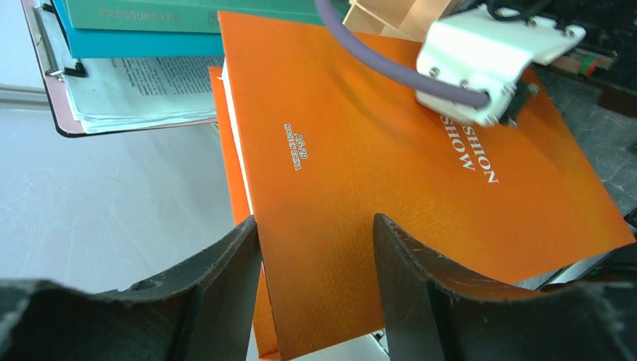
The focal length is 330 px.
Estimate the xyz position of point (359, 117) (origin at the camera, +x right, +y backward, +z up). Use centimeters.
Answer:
(2.0, -18.3, 3.6)

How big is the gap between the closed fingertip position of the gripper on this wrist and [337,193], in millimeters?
17

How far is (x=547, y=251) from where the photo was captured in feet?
0.601

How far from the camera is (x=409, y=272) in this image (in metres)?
0.089

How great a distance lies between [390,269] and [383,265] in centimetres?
1.2

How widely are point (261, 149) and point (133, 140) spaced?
1.965ft

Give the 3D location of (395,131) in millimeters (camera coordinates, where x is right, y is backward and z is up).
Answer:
(42, -188, 29)

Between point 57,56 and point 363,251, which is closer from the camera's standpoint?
point 363,251

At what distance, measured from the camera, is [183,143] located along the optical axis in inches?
27.70

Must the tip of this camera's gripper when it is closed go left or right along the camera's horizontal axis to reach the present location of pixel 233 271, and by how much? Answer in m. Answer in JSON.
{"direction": "left", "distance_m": 0.025}

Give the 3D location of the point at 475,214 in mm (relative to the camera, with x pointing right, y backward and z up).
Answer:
(84, -179, -18)

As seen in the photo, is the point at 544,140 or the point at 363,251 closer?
the point at 363,251

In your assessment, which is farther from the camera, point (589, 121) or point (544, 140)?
point (589, 121)

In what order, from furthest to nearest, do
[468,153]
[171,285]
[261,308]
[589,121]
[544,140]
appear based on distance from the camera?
1. [589,121]
2. [544,140]
3. [468,153]
4. [261,308]
5. [171,285]

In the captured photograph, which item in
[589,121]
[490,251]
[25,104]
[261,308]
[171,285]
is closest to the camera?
[171,285]

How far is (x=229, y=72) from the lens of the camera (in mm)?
166

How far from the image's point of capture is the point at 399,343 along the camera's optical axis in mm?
103

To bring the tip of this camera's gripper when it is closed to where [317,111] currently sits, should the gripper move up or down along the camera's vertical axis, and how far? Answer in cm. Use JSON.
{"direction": "up", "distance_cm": 5.6}

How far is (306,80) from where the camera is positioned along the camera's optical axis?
0.181 metres

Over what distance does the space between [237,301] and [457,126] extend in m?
0.172

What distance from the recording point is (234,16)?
18.6 cm

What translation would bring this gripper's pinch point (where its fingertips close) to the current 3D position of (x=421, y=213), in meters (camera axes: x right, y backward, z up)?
(0.053, -0.018, 0.002)

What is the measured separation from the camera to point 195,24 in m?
0.261

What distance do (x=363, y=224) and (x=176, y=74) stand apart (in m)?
0.297

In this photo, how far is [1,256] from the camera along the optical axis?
37.0 centimetres

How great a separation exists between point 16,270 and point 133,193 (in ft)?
0.614

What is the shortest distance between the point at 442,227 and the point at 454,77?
0.266 ft
